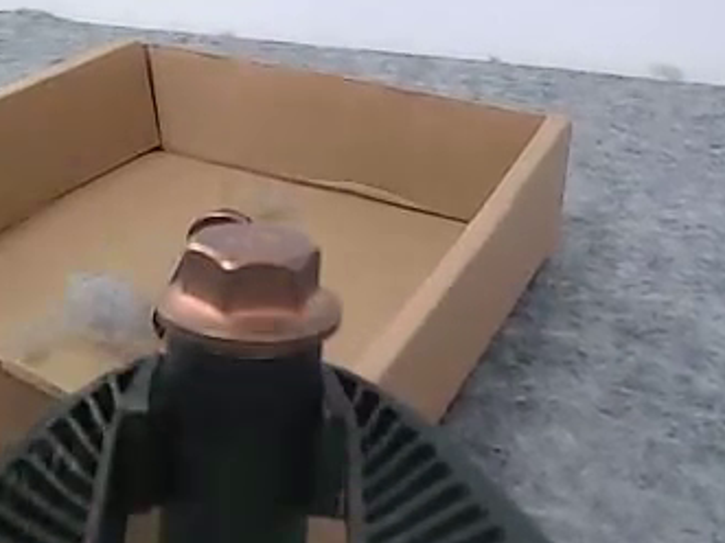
measured depth of point (502,86): 38.3 cm.
camera-to-point (557,44) distance: 39.6 cm.
Distance (point (393,368), point (537,132)): 10.2 cm.
point (537,132) z-depth: 25.5 cm.
